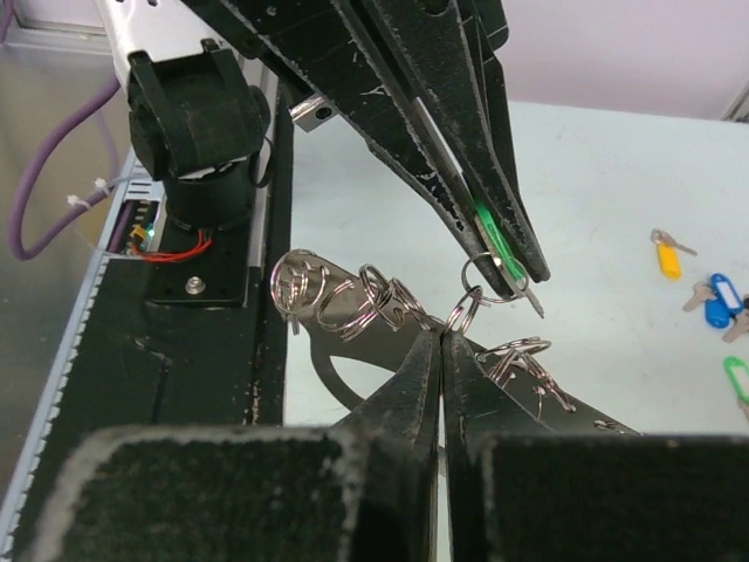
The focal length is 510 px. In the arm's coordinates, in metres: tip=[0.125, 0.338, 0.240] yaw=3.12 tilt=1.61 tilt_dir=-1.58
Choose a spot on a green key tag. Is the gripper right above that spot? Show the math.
Green key tag: at (741, 377)
Spot straight below the gripper: (378, 543)
Gap right in the image ≈ 0.313 m
Gap up in the image ≈ 0.151 m
Image right, in the arm's axes = (cos(yaw), sin(yaw)) = (cos(3.12), sin(3.12)) = (-1.000, 0.022)
Image up, in the arm's axes = (-sin(yaw), cos(yaw)) = (-0.022, -1.000)
Move = gap right × image right + gap up × image up = 0.313 × (-1.000, 0.022) + 0.151 × (-0.022, -1.000) = (-0.316, -0.144) m
Goal = tip + move = (0.125, 0.338) + (-0.316, -0.144) = (-0.191, 0.194) m
Distance to move = √((-0.316)² + (-0.144)²) = 0.347 m
Lined up (within 0.02 m)? 0.347 ≥ 0.02, so no
